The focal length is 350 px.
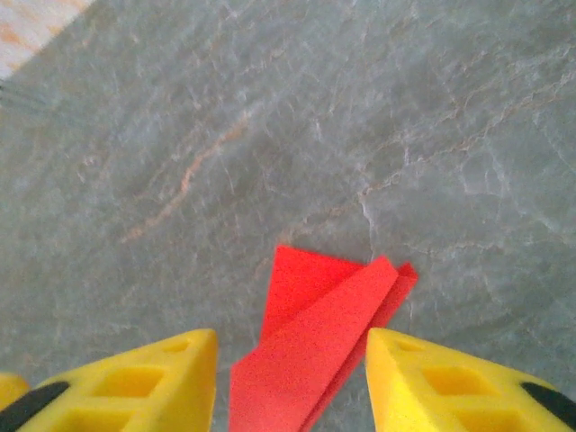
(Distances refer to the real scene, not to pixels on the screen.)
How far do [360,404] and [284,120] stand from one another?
0.183 metres

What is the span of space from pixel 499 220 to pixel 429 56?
0.322 feet

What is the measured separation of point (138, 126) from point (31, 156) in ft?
0.805

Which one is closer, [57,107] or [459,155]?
[459,155]

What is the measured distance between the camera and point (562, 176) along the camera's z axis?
0.509 feet

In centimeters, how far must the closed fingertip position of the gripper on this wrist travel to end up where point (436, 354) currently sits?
3.6

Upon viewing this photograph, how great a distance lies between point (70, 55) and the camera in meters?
0.453

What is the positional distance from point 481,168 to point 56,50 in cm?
55.8

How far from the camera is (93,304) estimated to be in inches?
13.63

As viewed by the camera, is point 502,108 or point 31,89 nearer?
point 502,108

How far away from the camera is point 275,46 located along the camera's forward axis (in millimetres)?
259

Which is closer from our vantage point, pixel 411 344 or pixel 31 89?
pixel 411 344

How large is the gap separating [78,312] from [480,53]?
40.8 cm

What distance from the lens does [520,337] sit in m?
0.156

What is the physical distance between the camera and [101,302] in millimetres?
338

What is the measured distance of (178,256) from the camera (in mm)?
286

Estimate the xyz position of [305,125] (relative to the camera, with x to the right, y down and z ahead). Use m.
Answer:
(0.009, -0.058, 0.235)

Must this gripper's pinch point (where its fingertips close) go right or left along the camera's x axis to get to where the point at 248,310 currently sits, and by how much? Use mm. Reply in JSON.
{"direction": "left", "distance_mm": 30}

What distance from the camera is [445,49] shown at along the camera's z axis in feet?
0.625

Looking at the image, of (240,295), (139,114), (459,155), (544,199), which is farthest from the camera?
(139,114)

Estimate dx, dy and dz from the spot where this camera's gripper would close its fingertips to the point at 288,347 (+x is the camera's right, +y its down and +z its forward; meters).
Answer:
(-0.002, 0.046, 0.117)

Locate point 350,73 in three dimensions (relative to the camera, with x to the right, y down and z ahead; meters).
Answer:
(0.037, -0.088, 0.221)

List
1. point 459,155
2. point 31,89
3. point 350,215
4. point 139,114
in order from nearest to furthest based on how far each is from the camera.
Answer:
point 459,155
point 350,215
point 139,114
point 31,89

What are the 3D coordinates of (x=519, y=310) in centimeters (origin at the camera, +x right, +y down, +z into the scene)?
(10.3, 4.4, 15.7)

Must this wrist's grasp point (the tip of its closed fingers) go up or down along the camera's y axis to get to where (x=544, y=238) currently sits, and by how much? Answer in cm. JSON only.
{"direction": "up", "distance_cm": 2.4}

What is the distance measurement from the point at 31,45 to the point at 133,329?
49.8cm

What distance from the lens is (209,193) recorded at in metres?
0.277
